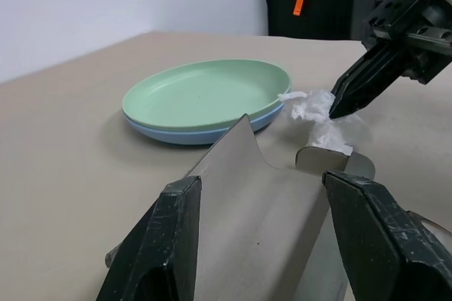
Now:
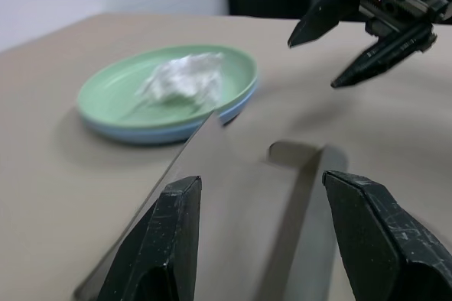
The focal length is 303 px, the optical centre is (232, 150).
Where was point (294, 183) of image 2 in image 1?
[320, 188]
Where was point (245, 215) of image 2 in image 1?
[269, 213]
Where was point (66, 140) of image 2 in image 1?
[110, 139]
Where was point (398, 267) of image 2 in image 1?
on the gripper
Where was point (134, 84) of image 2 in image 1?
[175, 92]
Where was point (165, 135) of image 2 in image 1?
[199, 137]
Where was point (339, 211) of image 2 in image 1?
on the gripper
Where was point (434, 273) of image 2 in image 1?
on the gripper
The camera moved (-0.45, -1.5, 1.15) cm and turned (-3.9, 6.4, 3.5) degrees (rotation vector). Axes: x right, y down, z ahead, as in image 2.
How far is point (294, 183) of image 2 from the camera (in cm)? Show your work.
Same point in image 1: (320, 188)
Lens distortion: small
Without the rotation = (320, 188) rotated by (3.9, -6.4, -3.5) degrees = (285, 162)
Parallax in y = 162 − 183 = -21 px
Pixels from centre = 162 − 150 = 12 px
Depth = (focal length × move down − pixels from centre × move ahead) ÷ parallax = (303 × (-1.5) − 12 × 1.15) ÷ (-21) = (-454.5 − 13.8) ÷ (-21) = -468.3 ÷ (-21) = 22.3 cm
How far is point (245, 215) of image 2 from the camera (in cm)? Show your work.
Same point in image 1: (269, 213)
Lens distortion: small
Without the rotation = (269, 213) rotated by (3.9, -6.4, -3.5) degrees = (238, 190)
Parallax in y = 190 − 215 = -25 px
Pixels from centre = 190 − 150 = 40 px
Depth = (focal length × move down − pixels from centre × move ahead) ÷ parallax = (303 × (-1.5) − 40 × 1.15) ÷ (-25) = (-454.5 − 46) ÷ (-25) = -500.5 ÷ (-25) = 20.0 cm
